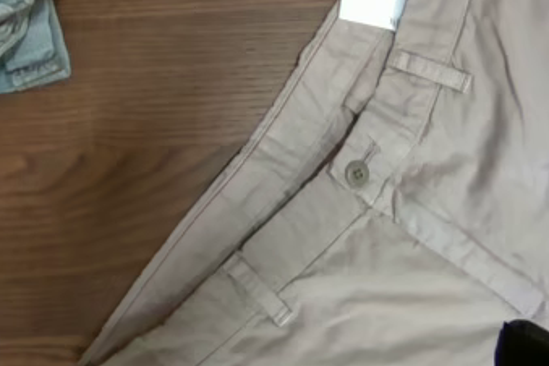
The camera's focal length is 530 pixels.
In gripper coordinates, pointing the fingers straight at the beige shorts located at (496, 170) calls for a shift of 17.2 centimeters right and 9.9 centimeters down.
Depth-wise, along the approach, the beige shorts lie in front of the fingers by 25.3 centimeters.
